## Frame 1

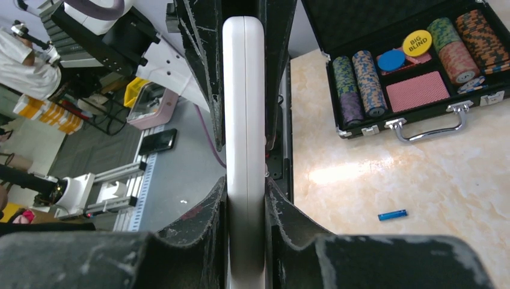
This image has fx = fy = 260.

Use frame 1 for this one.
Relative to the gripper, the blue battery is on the right.
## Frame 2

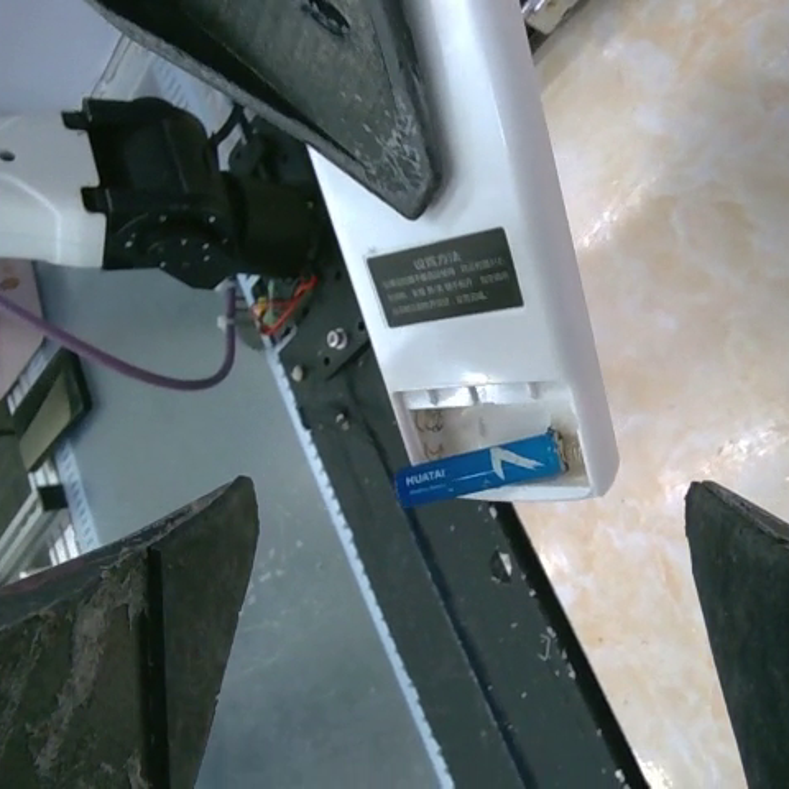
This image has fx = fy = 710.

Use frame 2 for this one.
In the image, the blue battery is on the right.
